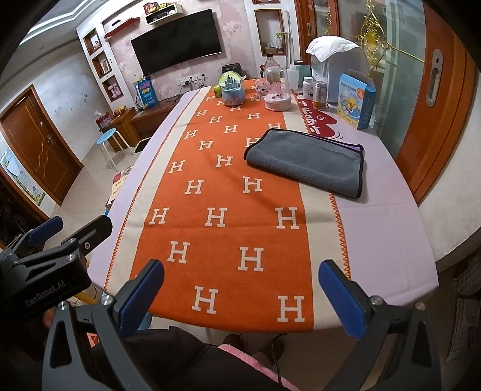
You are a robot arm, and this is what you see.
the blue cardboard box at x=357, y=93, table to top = 175 millimeters
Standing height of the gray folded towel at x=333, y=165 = 30 millimeters
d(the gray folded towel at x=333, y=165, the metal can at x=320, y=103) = 356 millimeters
